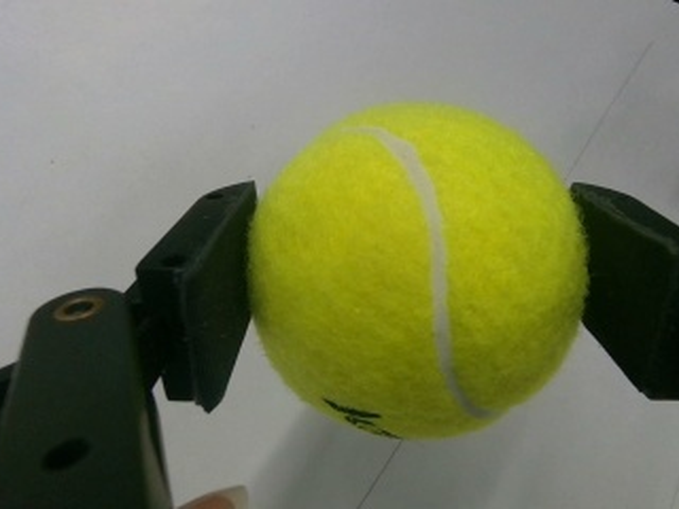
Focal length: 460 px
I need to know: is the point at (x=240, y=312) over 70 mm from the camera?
yes
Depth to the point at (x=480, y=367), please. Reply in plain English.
The point at (x=480, y=367) is at a depth of 78 mm.
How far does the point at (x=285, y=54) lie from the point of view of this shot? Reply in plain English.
The point at (x=285, y=54) is at a depth of 253 mm.
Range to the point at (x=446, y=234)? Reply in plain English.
The scene depth at the point at (x=446, y=234) is 74 mm.
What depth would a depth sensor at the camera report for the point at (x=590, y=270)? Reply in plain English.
The camera sees the point at (x=590, y=270) at a depth of 96 mm.
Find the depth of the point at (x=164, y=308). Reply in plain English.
The scene depth at the point at (x=164, y=308) is 79 mm.
